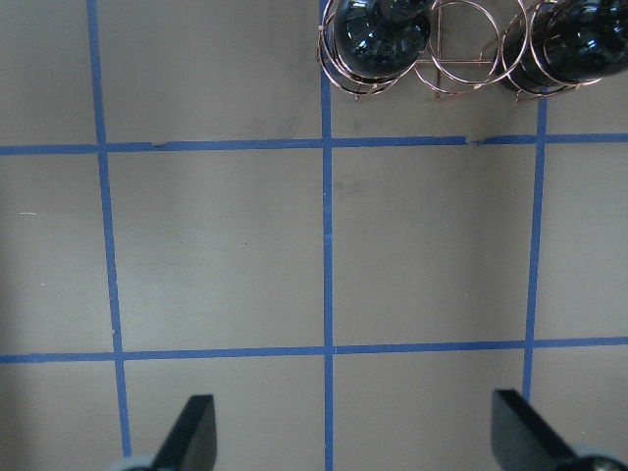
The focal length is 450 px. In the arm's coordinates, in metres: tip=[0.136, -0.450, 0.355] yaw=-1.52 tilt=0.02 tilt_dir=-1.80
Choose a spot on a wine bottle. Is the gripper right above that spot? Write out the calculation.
Wine bottle: pixel (380, 34)
Going straight down, the gripper lands at: (322, 255)
Error right in the image ≈ 0.035 m
Error up in the image ≈ 0.179 m
Image right, in the arm's axes = (cos(yaw), sin(yaw)) = (cos(-1.52), sin(-1.52)) = (0.051, -0.999)
Image up, in the arm's axes = (-sin(yaw), cos(yaw)) = (0.999, 0.051)
Move = error right * image right + error up * image up = 0.035 * (0.051, -0.999) + 0.179 * (0.999, 0.051) = (0.181, -0.026) m
Goal = tip + move = (0.136, -0.450) + (0.181, -0.026) = (0.317, -0.476) m
Distance to move = sqrt(0.181^2 + (-0.026)^2) = 0.183 m
Lined up (within 0.02 m)? 0.183 >= 0.02, so no
